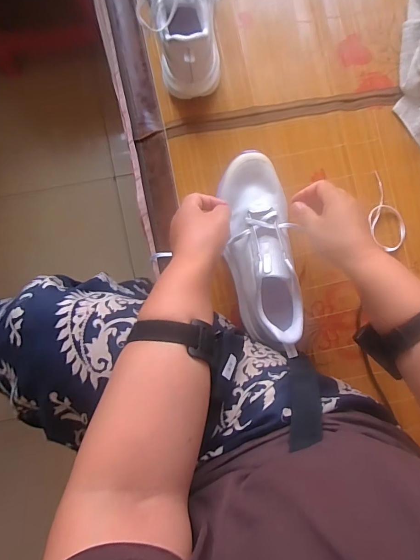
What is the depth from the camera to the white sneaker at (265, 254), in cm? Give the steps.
Edge pixels: (245, 151), (276, 351)
Physical span parallel to the image plane ≈ 27.8 cm
Apparent span = √((276 - 245)² + (351 - 151)²) = 202 px
Focal length ≈ 370 px
Distance = focal length × physical span / apparent span = 370 × 27.8 / 202 = 50.9 cm
